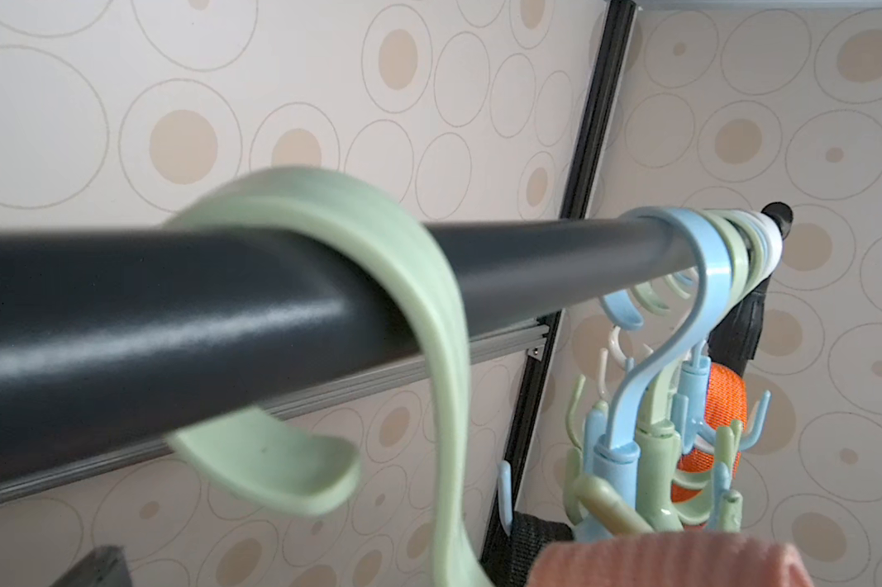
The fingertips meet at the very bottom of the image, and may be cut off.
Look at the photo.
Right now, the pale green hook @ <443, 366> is 41 millimetres from the gripper tips.
